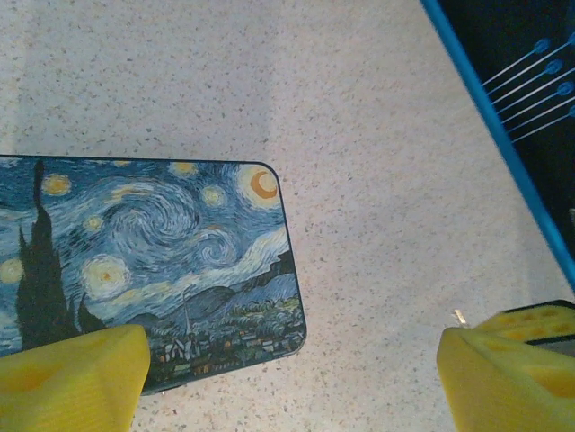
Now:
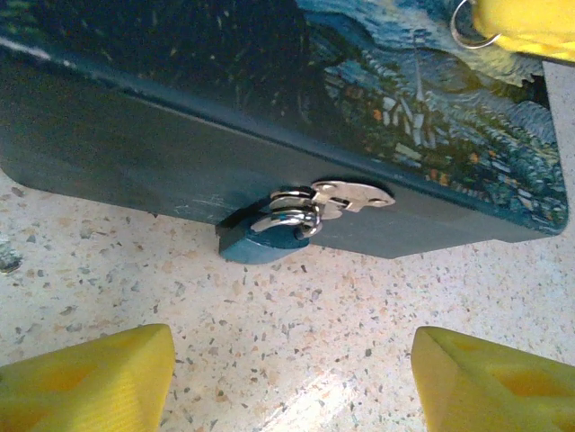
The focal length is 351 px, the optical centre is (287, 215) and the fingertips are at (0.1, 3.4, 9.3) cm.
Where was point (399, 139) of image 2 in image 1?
[176, 363]
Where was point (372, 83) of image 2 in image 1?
[158, 343]
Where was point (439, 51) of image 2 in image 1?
[201, 292]
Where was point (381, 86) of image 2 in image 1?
[163, 341]
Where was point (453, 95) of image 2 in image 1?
[212, 314]
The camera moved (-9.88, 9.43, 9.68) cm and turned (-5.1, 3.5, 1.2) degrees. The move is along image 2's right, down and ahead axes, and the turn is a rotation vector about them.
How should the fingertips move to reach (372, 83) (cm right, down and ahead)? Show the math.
Match in image 1: (158, 343)
Lens distortion: small
Without the rotation = (158, 343) rotated by (5.1, -3.5, -1.2) degrees = (140, 314)
Shift in x = 140 - 372 = -232 px
Pixels from centre = 140 - 287 = -147 px
Depth = (focal length * move right - pixels from centre * move ahead) / shift = (351 * (-9.88) - (-147) * 9.68) / (-232) = (-3467.88 - (-1422.96)) / (-232) = -2044.92 / (-232) = 8.8 cm
Right of the camera = (x - centre x) * depth / focal length = (372 - 287) * 8.8 / 351 = 2.1 cm
Down from the camera = (y - centre y) * depth / focal length = (83 - 215) * 8.8 / 351 = -3.3 cm
From the fingertips = (right, down, depth) - fingertips = (2.1, -3.3, 8.8) - (0.1, 3.4, 9.3) = (2.0, -6.7, -0.5) cm
Is that point where the fingertips would close? no
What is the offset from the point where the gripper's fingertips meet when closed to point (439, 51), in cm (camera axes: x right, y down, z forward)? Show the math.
Match in image 1: (201, 292)
Lens distortion: small
Without the rotation = (201, 292) rotated by (5.1, -3.5, -1.2) degrees = (181, 263)
Shift in x = 181 - 439 = -258 px
Pixels from centre = 181 - 287 = -106 px
Depth = (focal length * move right - pixels from centre * move ahead) / shift = (351 * (-9.88) - (-106) * 9.68) / (-258) = (-3467.88 - (-1026.08)) / (-258) = -2441.8 / (-258) = 9.5 cm
Right of the camera = (x - centre x) * depth / focal length = (439 - 287) * 9.5 / 351 = 4.1 cm
Down from the camera = (y - centre y) * depth / focal length = (51 - 215) * 9.5 / 351 = -4.4 cm
From the fingertips = (right, down, depth) - fingertips = (4.1, -4.4, 9.5) - (0.1, 3.4, 9.3) = (4.0, -7.8, 0.2) cm
Is that point where the fingertips would close? no
